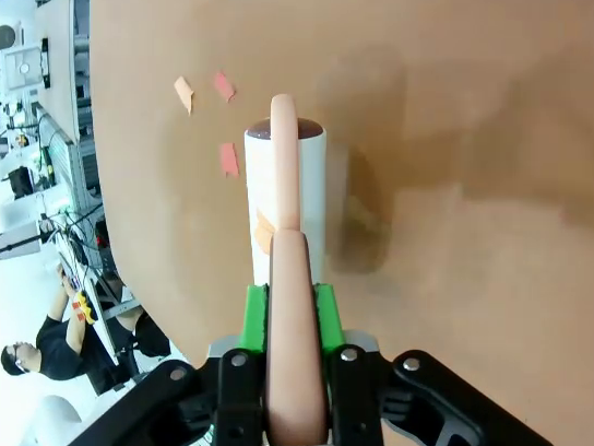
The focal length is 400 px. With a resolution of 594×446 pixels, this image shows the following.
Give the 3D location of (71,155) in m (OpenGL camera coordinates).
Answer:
(-0.901, 0.268, -1.389)

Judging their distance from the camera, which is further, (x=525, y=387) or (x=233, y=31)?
(x=233, y=31)

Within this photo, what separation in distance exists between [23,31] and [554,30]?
12.624 feet

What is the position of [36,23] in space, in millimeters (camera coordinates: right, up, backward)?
(-1459, 1115, -1667)

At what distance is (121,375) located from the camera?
2365 mm

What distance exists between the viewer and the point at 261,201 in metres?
0.18

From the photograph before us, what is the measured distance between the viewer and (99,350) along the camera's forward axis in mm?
2200

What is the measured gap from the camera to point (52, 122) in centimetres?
161.1

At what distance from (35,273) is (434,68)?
3808 mm

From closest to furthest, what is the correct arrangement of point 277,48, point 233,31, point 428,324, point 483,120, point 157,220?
point 483,120, point 428,324, point 277,48, point 233,31, point 157,220

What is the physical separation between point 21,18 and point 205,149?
179.03 inches

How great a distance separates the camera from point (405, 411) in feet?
0.34

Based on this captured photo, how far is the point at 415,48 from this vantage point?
0.18 metres

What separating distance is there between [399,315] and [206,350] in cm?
33.6

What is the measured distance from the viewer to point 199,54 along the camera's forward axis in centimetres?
32.5

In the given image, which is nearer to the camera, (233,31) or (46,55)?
(233,31)

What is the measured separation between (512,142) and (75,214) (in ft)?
5.51

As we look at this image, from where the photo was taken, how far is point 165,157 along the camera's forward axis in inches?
16.84

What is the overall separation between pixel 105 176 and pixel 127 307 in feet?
4.86

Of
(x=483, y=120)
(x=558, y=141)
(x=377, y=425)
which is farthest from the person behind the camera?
(x=483, y=120)

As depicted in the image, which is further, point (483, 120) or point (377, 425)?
point (483, 120)

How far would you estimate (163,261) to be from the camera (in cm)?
52.1

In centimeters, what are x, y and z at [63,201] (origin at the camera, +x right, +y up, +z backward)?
(-99.3, 9.0, -148.2)
